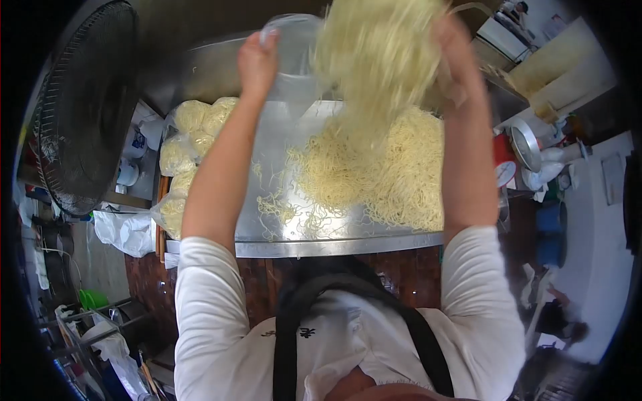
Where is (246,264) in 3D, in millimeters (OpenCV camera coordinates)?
(-593, 458, 1413)

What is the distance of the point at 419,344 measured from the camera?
0.585 feet

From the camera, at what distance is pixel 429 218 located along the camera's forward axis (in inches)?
28.42

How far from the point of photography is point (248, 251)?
648 mm

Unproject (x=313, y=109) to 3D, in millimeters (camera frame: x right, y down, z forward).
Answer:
(-49, -379, 777)

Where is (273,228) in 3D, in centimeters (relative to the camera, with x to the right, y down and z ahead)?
(-18.1, 8.9, 69.6)

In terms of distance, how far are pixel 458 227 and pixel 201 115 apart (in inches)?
33.59

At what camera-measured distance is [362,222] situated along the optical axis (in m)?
0.729

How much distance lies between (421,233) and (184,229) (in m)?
0.765

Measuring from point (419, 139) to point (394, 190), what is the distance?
216 millimetres

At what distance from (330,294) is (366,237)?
0.404 m

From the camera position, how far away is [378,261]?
1.543m

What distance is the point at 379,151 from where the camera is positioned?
62.8 cm

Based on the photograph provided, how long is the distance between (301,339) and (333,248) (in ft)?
1.526

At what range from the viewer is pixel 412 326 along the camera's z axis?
0.217 m

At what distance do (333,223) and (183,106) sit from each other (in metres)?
0.737

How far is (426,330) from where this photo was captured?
19.7 cm

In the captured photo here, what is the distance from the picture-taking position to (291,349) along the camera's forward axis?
201 millimetres
